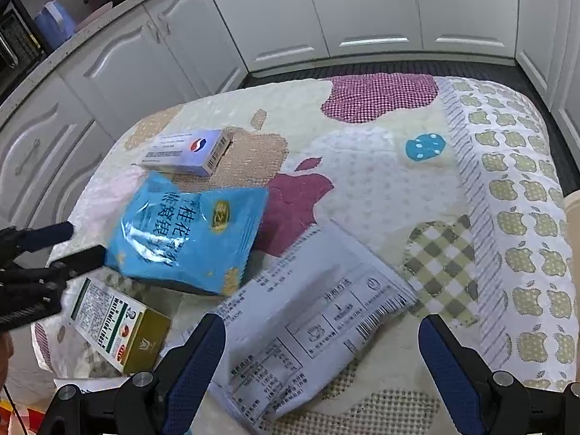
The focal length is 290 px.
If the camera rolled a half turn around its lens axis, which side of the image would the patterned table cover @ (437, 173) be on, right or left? left
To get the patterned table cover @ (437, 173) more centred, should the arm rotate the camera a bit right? yes
